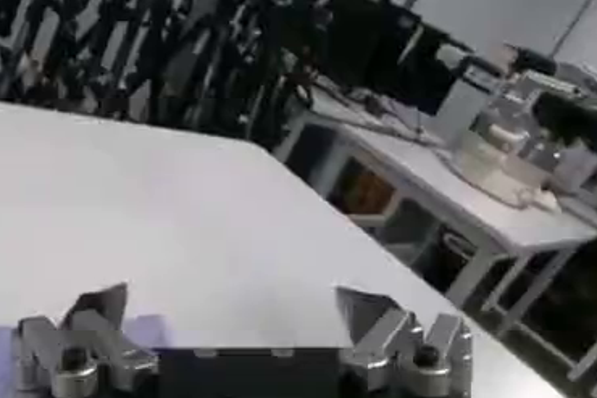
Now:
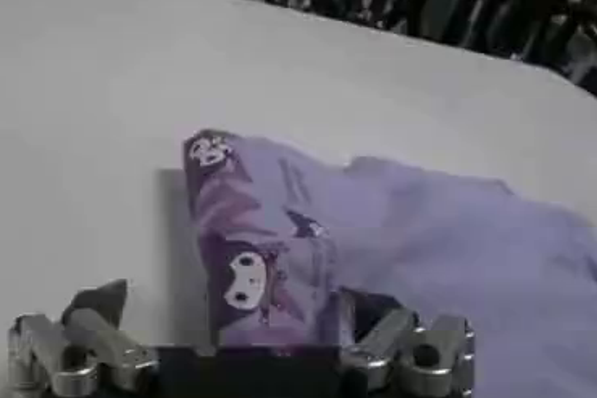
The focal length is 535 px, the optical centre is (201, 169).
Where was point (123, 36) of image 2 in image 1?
out of view
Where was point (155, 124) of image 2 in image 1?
out of view
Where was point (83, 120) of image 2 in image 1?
out of view
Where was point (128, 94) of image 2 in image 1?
out of view
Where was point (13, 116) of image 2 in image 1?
out of view
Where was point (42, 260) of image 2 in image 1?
out of view
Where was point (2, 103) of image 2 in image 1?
out of view
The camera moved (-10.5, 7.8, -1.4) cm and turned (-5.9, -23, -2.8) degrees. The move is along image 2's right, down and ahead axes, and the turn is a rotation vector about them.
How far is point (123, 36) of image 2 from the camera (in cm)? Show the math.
In image 1: out of view, so can't triangulate
Depth by eye ≈ 40.6 cm
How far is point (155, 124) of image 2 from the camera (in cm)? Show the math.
In image 1: out of view, so can't triangulate
Depth by eye ≈ 32.2 cm
